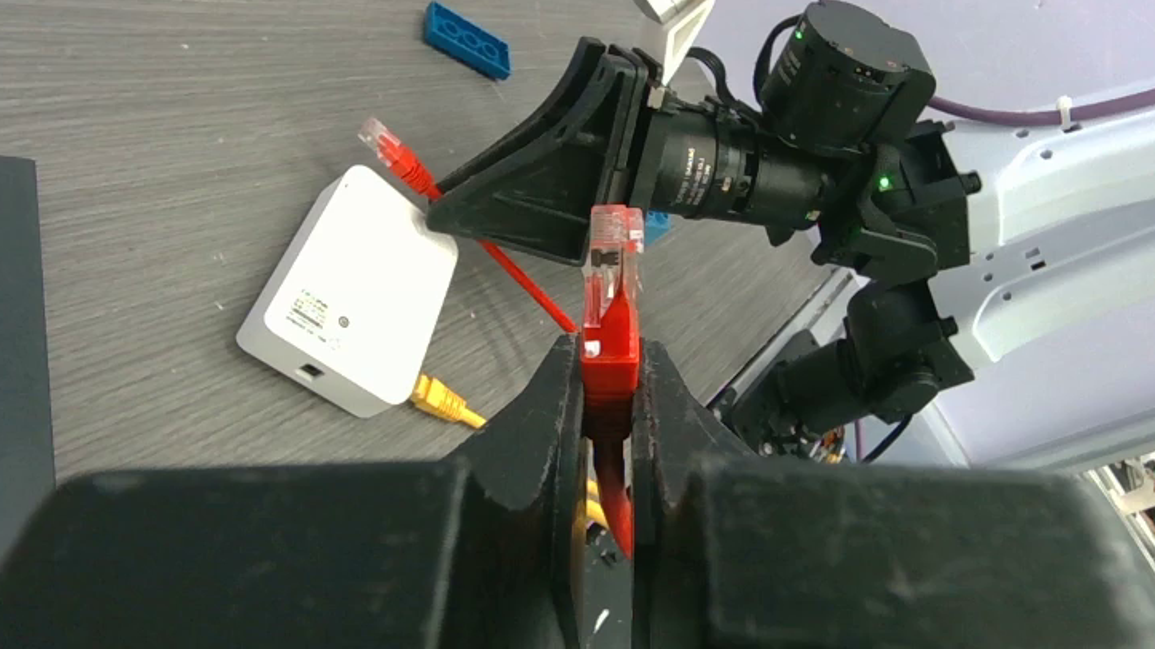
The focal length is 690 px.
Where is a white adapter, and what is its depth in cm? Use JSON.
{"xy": [341, 320], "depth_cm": 28.4}
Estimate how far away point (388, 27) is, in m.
0.437
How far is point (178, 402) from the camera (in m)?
0.251
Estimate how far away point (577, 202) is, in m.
0.341
